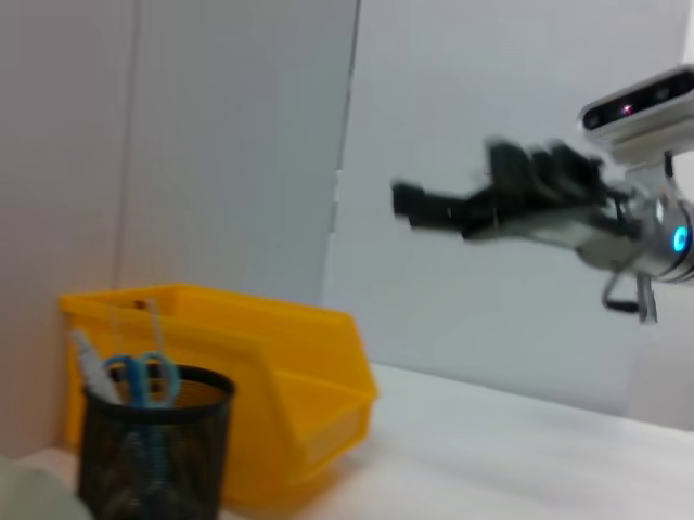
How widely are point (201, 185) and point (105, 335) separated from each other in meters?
0.20

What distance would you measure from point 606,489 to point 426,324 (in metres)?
0.34

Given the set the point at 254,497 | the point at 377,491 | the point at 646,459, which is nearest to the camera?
the point at 254,497

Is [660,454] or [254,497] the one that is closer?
[254,497]

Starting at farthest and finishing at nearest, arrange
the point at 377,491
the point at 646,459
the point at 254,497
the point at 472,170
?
the point at 472,170, the point at 646,459, the point at 377,491, the point at 254,497

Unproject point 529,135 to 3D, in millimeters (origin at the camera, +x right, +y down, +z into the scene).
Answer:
(232, -155, 809)

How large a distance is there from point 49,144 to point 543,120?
56.6 cm

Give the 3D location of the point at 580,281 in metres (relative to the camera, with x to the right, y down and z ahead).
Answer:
(0.290, 0.022, 0.799)

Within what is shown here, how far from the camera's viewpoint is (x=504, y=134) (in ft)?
2.69

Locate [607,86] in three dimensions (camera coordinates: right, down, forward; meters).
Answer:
(0.312, -0.206, 0.775)

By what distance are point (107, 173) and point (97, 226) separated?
0.142 ft

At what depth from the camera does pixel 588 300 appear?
79.8 centimetres

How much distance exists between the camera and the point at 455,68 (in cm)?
83.7

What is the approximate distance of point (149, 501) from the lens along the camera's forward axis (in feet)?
1.11

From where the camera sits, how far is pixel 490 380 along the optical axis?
33.27 inches

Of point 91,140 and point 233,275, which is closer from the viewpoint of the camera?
point 91,140

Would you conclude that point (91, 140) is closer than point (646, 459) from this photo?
Yes

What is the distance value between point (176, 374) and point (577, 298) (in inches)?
21.99

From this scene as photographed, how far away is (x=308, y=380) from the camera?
0.56 meters

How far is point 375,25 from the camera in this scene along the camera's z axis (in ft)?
2.86

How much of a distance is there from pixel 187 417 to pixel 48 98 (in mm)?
269

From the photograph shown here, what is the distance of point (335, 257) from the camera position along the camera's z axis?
35.82 inches

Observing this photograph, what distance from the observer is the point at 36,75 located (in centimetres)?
45.8
